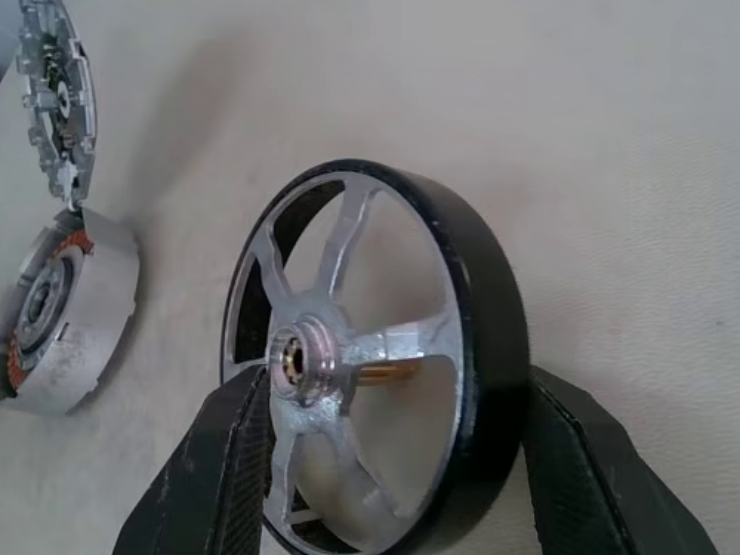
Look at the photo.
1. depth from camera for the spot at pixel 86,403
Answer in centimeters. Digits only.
23.3
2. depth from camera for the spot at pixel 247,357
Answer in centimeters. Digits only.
14.5
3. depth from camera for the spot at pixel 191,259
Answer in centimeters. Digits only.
22.2
